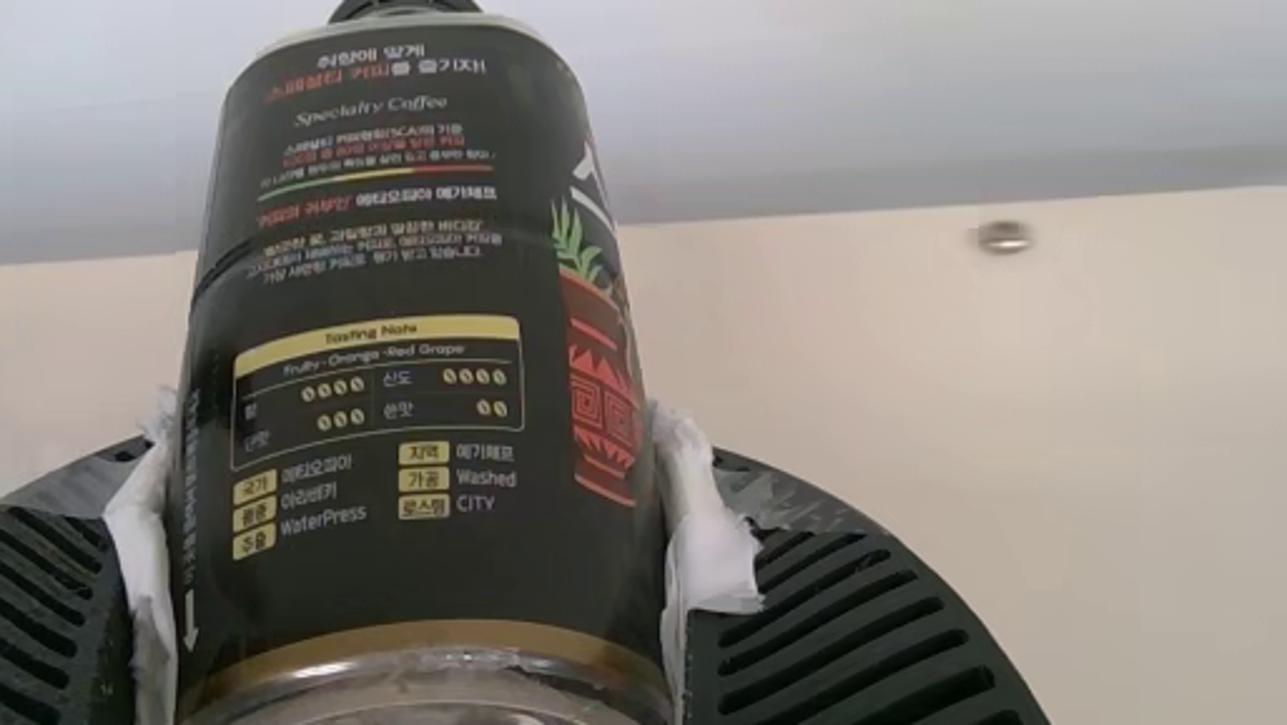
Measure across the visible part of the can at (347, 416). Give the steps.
Actual span ≈ 5.1 cm
Edge pixels: (180, 422), (642, 408)
Span in pixels = √((642 - 180)² + (422 - 408)²) = 462 px
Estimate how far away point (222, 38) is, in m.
0.337
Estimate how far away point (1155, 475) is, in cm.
23.5
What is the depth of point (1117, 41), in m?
0.315
